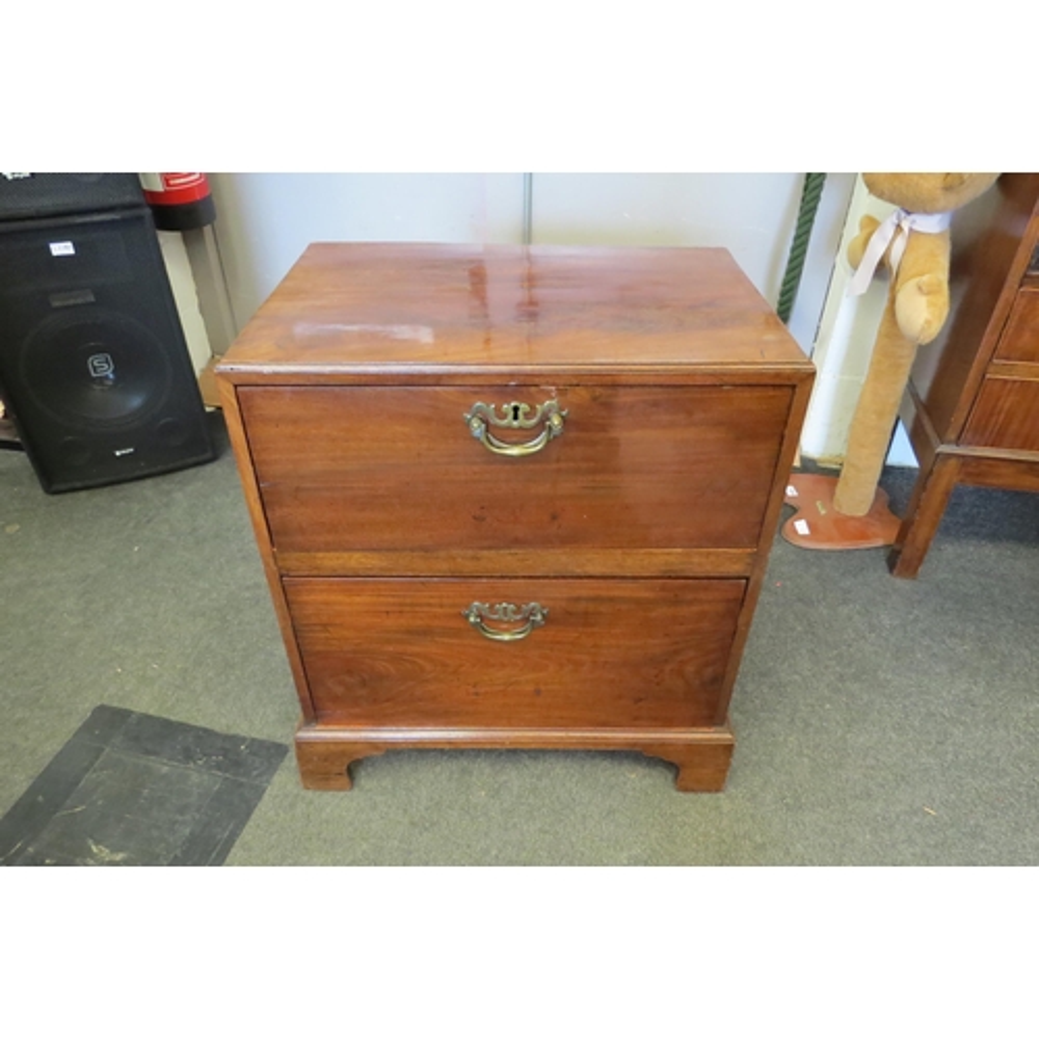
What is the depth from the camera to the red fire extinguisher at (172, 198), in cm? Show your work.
Edges: (146, 201), (213, 201)
Real size parallel to the image plane: about 14.2 cm
Apparent size = 213 - 146 = 67 px
Focal length: about 740 px
Depth = focal length * real size / apparent size = 740 * 14.2 / 67 = 156.8 cm
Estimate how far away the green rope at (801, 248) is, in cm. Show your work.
Edges: (818, 172), (780, 320)
Real size parallel to the image plane: about 31.2 cm
Apparent size = sqrt((818 - 780)^2 + (320 - 172)^2) = 153 px
Depth = focal length * real size / apparent size = 740 * 31.2 / 153 = 150.9 cm
